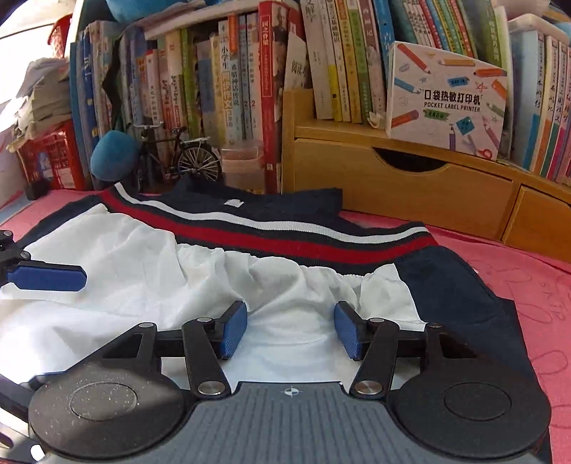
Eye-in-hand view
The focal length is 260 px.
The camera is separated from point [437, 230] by 9.7 inches.
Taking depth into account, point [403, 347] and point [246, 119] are 11.4 inches apart.
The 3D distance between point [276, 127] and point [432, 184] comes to 6.6 inches.
